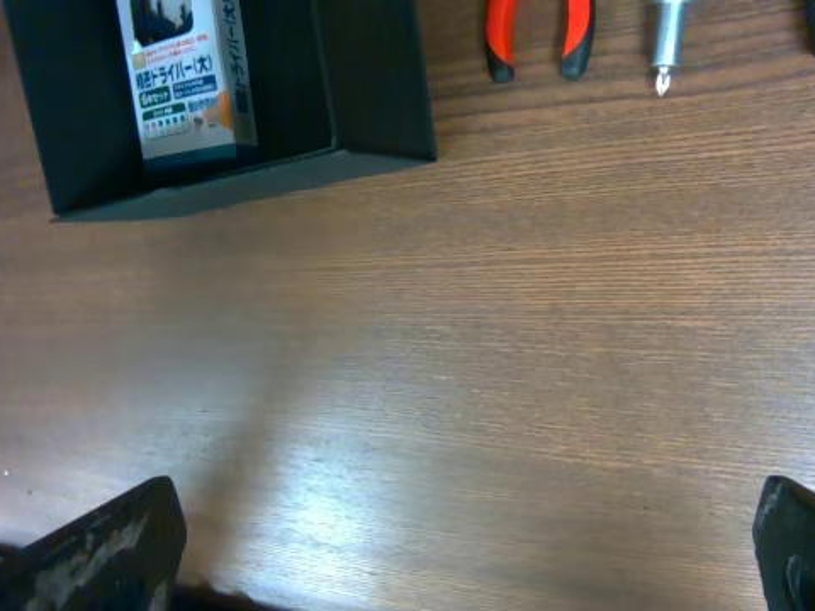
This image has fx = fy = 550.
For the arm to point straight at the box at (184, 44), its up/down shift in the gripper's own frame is 8 cm up.
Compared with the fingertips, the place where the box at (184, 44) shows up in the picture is higher.
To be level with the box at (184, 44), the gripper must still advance 27 cm.
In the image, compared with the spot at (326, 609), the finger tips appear higher.
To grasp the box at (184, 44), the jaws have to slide left.
